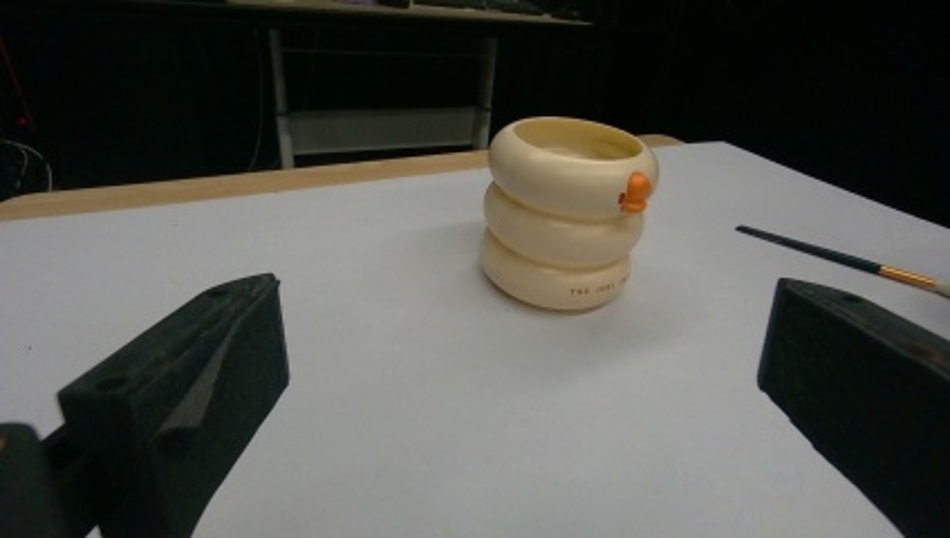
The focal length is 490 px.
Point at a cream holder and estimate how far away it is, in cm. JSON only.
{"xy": [574, 171], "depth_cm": 25.7}
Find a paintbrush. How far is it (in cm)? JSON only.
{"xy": [901, 274], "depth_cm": 38.3}
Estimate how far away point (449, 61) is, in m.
1.75
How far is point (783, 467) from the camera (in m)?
0.23
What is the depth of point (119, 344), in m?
0.25
